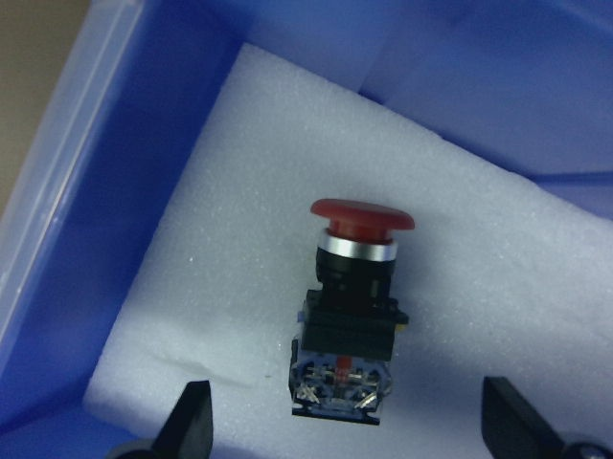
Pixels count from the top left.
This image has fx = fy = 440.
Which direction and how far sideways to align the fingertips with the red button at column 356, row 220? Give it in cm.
Relative to the jaws, the side-to-side position of the red button at column 356, row 220 is 0.4 cm right.

